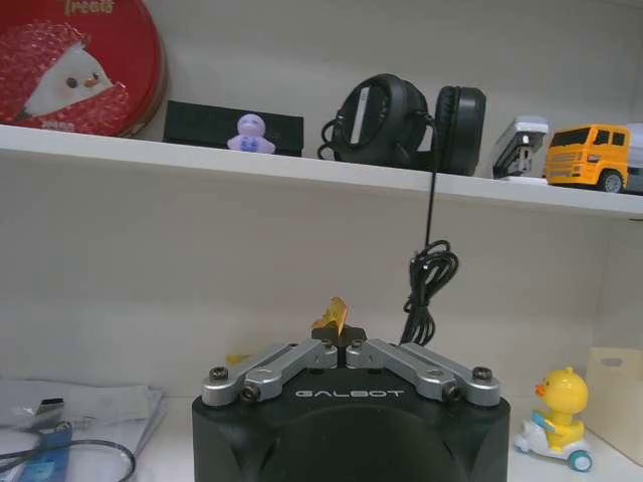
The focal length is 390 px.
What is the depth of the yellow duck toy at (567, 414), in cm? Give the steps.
Physical span ~ 9.0 cm
Endpoints: (557, 371), (574, 442)
Span in pixels = sqrt((574 - 557)**2 + (442 - 371)**2) = 73 px
Depth = focal length * physical span / span in pixels = 390 * 9.0 / 73 = 48.1 cm
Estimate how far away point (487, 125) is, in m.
0.622
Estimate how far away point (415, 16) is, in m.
0.581
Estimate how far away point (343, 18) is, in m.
0.564
